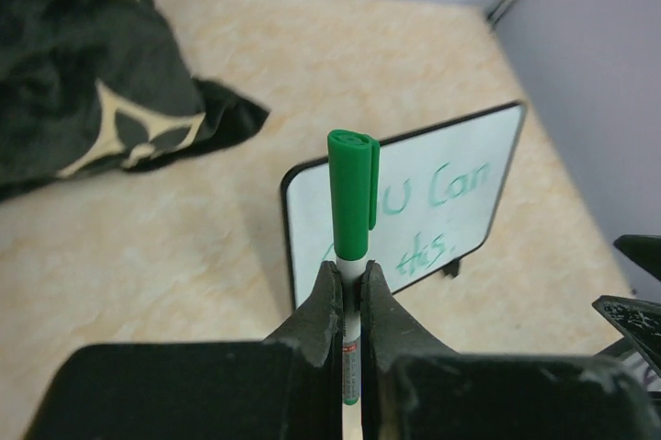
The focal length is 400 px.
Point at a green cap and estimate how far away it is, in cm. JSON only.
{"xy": [352, 147], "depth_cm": 10.1}
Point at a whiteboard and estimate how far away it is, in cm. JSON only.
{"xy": [444, 163], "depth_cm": 40.1}
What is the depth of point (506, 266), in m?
0.603
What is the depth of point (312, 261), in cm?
36.3
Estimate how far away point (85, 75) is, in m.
0.315
